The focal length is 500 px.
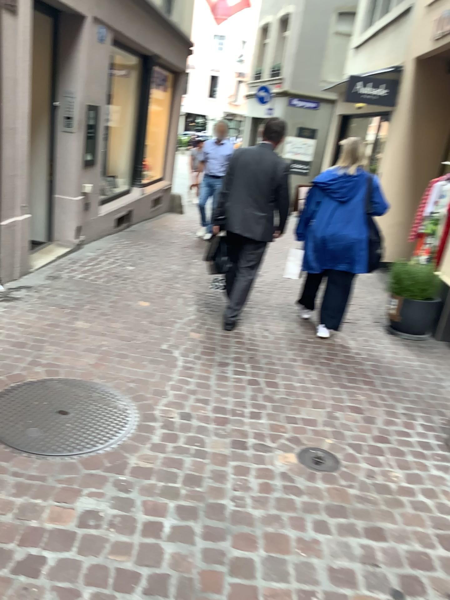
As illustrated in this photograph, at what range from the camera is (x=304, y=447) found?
2.48 metres

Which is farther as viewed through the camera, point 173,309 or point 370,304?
point 370,304

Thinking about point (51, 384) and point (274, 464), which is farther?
point (51, 384)

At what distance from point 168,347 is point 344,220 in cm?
167

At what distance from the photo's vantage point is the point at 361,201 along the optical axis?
377cm

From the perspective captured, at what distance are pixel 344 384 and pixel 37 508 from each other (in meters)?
2.10

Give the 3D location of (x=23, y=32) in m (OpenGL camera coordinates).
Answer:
(-1.49, 1.94, -3.68)

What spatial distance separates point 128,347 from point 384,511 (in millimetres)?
1924

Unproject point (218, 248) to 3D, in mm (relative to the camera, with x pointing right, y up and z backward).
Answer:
(-49, 359, -3959)

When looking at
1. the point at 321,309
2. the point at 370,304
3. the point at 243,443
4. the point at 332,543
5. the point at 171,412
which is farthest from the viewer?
the point at 370,304

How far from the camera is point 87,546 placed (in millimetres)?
1671

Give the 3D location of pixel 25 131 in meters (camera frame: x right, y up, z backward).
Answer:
(-1.62, 1.32, -4.05)

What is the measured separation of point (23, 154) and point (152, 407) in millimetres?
2571

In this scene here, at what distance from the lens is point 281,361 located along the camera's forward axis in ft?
11.6

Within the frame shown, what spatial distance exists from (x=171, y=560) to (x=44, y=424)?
3.17ft

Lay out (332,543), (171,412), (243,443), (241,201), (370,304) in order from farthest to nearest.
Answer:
(370,304), (241,201), (171,412), (243,443), (332,543)

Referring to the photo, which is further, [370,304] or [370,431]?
[370,304]

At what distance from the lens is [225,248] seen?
3.94 meters

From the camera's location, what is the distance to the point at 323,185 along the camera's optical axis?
3902 mm

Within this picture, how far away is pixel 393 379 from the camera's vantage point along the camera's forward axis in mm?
3471

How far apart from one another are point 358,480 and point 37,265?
379 centimetres

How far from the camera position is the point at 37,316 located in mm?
3576

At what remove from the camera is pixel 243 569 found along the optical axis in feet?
5.49
